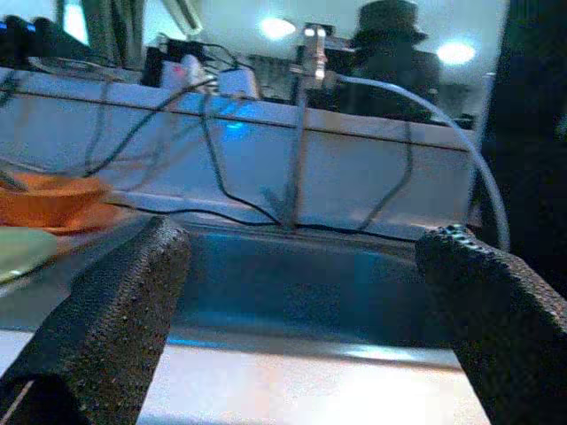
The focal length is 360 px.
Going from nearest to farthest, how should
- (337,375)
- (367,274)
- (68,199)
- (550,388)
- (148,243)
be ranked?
(550,388) < (148,243) < (337,375) < (68,199) < (367,274)

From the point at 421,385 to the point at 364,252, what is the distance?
0.41m

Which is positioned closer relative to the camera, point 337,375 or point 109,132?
point 337,375

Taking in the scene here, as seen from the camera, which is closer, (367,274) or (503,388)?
(503,388)

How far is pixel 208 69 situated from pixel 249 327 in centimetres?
51.2

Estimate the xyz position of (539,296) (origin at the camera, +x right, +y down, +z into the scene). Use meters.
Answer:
(0.047, 0.016, 0.065)

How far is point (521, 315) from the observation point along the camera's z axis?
66 mm

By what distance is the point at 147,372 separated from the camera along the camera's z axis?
72mm

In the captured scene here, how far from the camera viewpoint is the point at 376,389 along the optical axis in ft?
0.73

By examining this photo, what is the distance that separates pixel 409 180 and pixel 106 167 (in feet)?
2.00

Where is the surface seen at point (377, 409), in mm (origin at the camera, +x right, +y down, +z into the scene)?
(55, 117, 204)

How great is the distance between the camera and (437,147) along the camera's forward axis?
71.3 cm

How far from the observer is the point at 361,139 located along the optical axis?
2.348ft

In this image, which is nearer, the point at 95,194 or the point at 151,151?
the point at 95,194

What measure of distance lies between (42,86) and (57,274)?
485mm

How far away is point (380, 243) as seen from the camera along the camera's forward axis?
0.69 meters

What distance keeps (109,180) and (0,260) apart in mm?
392

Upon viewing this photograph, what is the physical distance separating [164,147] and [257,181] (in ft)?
0.64

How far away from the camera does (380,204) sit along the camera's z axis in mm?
746

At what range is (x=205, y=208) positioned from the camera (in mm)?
720

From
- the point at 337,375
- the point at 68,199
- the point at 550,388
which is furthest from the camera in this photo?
the point at 68,199

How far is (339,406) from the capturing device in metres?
0.20

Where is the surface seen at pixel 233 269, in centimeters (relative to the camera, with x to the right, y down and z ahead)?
(-8.7, 11.1, 63.8)
